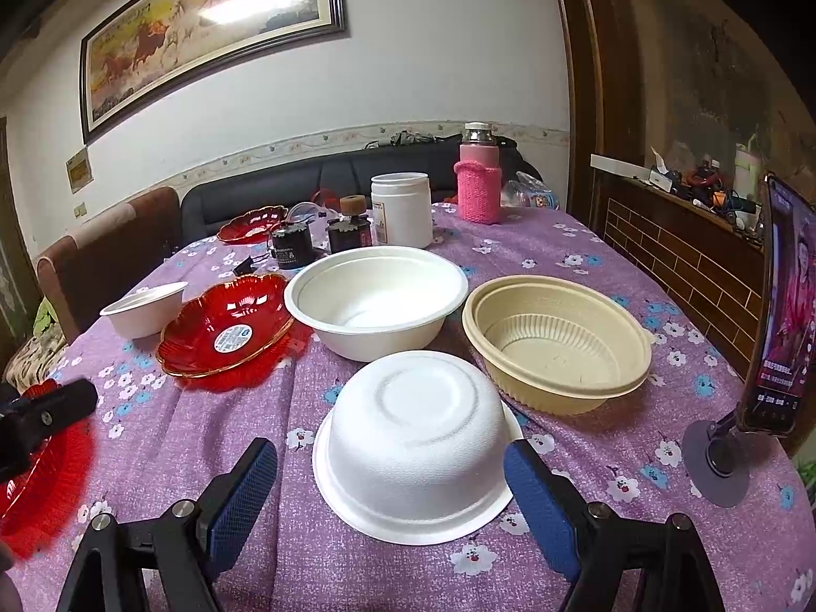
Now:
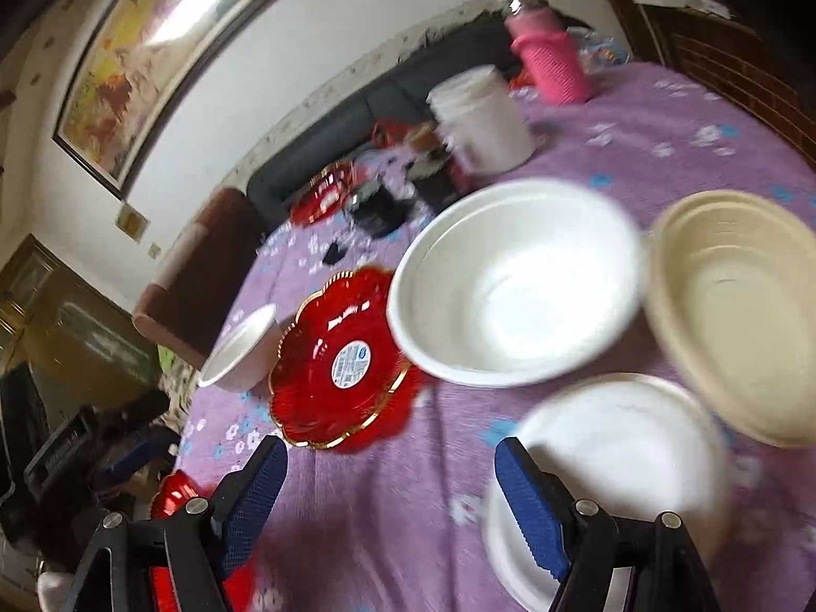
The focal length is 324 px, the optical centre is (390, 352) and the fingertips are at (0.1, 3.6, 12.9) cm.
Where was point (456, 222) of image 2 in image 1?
[351, 260]
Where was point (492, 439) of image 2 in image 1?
[330, 397]
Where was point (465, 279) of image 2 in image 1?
[343, 300]
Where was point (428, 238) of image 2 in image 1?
[326, 263]
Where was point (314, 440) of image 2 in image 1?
[187, 372]
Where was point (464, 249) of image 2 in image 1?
[350, 280]
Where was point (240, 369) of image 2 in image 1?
[137, 316]
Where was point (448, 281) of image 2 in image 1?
[330, 296]
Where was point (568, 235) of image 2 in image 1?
[424, 286]
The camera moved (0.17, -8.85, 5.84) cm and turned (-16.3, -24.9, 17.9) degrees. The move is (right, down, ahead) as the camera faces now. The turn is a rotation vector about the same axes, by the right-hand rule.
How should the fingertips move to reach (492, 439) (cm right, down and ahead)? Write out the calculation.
Same point in image 1: (330, 397)
Lens distortion: small
With the camera's turn undone = (330, 397) rotated by (16.3, 24.9, -17.9) degrees = (474, 298)
Disparity in y = 298 - 439 = -141 px
Pixels from centre = 298 - 352 = -54 px
Depth = (focal length * move down - pixels from centre * move ahead) / disparity = (324 * (-8.85) - (-54) * 5.84) / (-141) = (-2867.4 - (-315.36)) / (-141) = -2552.04 / (-141) = 18.1 cm
Right of the camera: about 6.1 cm
Down from the camera: about 5.2 cm
From the fingertips = (right, down, depth) - fingertips = (6.1, 5.2, 18.1) - (0.1, 3.6, 12.9) = (6.0, 1.6, 5.2) cm
Is that point where the fingertips would close? no
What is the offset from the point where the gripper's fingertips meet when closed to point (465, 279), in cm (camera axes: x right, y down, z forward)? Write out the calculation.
Same point in image 1: (343, 300)
Lens distortion: small
With the camera's turn undone = (343, 300) rotated by (16.3, 24.9, -17.9) degrees = (456, 192)
Disparity in y = 192 - 279 = -87 px
Pixels from centre = 192 - 352 = -160 px
Depth = (focal length * move down - pixels from centre * move ahead) / disparity = (324 * (-8.85) - (-160) * 5.84) / (-87) = (-2867.4 - (-934.4)) / (-87) = -1933 / (-87) = 22.2 cm
Right of the camera: about 5.4 cm
Down from the camera: about -5.2 cm
From the fingertips = (right, down, depth) - fingertips = (5.4, -5.2, 22.2) - (0.1, 3.6, 12.9) = (5.3, -8.8, 9.3) cm
Is that point where the fingertips would close? no
